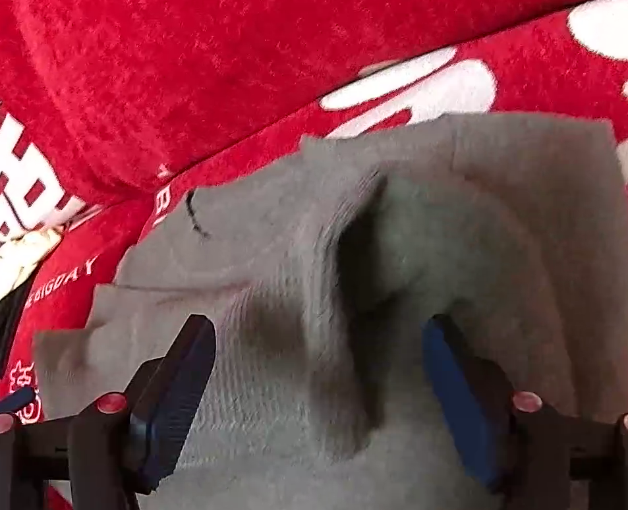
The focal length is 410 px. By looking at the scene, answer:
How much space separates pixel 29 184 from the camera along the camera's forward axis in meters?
0.485

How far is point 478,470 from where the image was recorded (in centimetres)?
6.5

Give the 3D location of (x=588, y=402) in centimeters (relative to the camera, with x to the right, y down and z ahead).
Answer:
(8.8, 5.0, 10.3)

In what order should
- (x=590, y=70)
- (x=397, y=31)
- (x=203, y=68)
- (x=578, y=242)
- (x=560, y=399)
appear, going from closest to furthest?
(x=560, y=399)
(x=578, y=242)
(x=590, y=70)
(x=397, y=31)
(x=203, y=68)

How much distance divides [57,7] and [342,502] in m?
0.378

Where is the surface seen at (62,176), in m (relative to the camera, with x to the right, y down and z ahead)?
(-0.329, -0.096, 0.449)

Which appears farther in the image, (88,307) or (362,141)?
(88,307)

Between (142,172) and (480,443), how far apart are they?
425mm

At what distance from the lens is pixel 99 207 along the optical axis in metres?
0.520

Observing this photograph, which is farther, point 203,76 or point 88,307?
point 88,307

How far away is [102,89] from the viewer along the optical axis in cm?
29.2

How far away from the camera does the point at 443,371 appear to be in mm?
94

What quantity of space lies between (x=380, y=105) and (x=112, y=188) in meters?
0.370

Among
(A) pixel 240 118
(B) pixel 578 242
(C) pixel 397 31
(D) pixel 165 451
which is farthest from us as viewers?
(A) pixel 240 118

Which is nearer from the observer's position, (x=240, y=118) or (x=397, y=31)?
(x=397, y=31)

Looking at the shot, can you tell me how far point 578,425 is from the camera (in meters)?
0.068

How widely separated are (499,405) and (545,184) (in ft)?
0.354

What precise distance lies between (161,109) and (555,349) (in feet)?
1.029

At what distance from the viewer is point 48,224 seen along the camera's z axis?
0.542 metres

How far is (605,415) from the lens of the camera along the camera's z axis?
0.097 meters

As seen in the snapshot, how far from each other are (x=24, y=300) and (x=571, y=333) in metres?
0.777

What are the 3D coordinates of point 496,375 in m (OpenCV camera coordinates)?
(0.040, 0.028, 0.081)

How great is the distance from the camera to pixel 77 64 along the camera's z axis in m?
0.276
